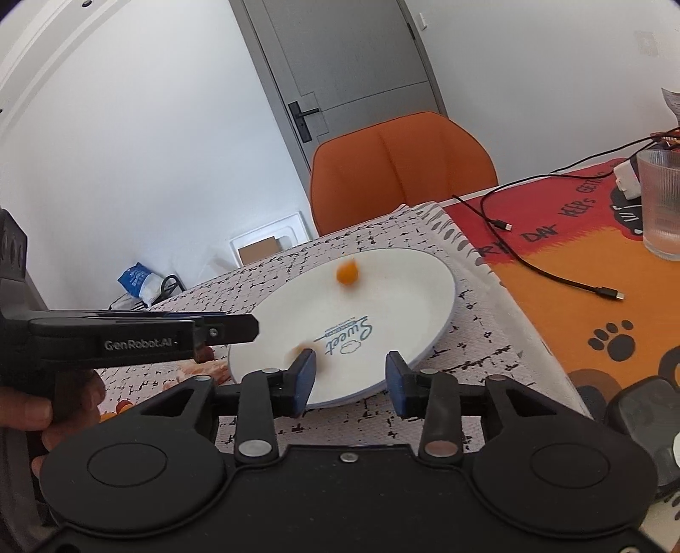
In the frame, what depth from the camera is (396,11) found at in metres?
1.258

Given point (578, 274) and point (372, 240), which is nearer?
point (578, 274)

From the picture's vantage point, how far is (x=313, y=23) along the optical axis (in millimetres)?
1281

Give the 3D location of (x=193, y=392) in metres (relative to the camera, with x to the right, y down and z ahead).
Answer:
(-0.043, 0.031, 0.077)

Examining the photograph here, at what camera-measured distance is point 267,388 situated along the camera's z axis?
0.084 m

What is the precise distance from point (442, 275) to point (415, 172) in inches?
23.75

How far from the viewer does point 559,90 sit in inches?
23.72

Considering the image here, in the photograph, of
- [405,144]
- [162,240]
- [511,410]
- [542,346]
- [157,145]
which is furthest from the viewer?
[162,240]

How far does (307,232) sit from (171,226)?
883mm

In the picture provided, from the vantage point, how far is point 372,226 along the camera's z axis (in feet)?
1.719

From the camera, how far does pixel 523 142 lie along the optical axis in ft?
3.064

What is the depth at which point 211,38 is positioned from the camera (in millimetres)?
1267

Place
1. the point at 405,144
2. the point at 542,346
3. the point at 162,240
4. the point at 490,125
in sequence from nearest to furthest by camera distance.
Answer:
1. the point at 542,346
2. the point at 405,144
3. the point at 490,125
4. the point at 162,240

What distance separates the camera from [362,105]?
1515mm

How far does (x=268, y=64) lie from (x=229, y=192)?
77.2cm

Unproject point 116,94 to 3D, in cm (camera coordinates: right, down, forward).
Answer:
(-146.1, -116.8, 131.9)

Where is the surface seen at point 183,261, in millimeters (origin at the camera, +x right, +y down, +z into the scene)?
(-1080, -126, 1867)

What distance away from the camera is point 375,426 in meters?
0.199

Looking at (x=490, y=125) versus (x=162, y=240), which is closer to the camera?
(x=490, y=125)

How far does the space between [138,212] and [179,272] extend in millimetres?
494

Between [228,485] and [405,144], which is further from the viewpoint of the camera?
[405,144]

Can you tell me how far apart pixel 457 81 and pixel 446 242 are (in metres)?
1.273

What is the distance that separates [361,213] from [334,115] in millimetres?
1054
